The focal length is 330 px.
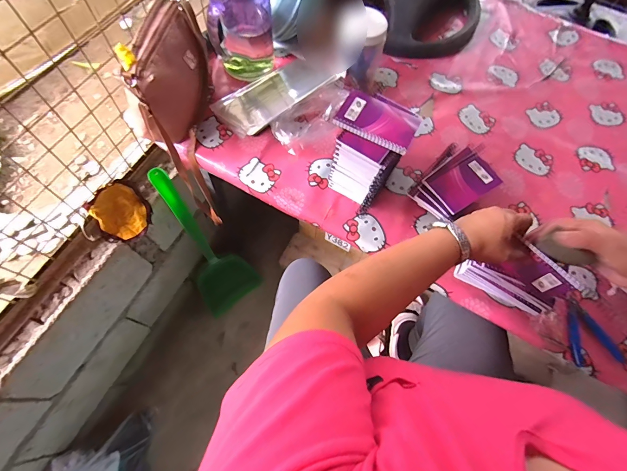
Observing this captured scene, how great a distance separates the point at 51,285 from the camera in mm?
749

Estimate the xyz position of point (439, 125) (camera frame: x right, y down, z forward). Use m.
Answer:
(0.289, -0.252, 0.746)

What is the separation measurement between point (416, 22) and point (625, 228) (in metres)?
0.67

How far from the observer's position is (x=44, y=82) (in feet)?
1.84

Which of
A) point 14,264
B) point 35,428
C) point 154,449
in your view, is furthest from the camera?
point 154,449

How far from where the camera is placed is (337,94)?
706mm

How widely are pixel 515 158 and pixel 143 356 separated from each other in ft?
4.17

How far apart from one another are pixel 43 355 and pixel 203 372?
0.49 meters

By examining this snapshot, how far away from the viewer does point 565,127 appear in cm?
75.8

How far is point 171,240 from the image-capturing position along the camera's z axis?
98.8cm

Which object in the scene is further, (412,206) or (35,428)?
(35,428)

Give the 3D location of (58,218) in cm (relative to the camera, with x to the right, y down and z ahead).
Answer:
(-54.3, -3.7, 69.4)

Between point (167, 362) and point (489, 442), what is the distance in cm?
123.7

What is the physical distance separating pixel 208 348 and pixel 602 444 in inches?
45.47

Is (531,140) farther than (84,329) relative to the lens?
No

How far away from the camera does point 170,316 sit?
123.0 cm

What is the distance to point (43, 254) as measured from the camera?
27.87 inches

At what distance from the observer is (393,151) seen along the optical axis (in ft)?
1.73

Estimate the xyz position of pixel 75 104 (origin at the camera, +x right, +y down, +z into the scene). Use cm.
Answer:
(-45.7, -25.0, 62.5)

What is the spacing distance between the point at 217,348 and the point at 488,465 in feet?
3.67

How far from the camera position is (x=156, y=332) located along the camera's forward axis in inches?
46.73

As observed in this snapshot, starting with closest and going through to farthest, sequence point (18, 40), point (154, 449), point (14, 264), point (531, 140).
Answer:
point (18, 40), point (14, 264), point (531, 140), point (154, 449)

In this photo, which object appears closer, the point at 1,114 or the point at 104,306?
the point at 1,114
